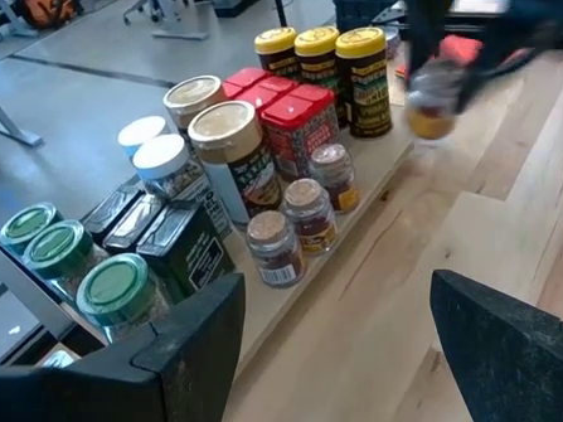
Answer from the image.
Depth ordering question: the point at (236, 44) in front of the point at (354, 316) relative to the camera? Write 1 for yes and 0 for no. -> 0
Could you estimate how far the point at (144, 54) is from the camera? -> approx. 359.1 centimeters
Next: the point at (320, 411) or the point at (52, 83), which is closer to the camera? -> the point at (320, 411)
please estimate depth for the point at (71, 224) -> approx. 29.1 centimeters
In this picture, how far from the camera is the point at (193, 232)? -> approx. 31.0 centimeters
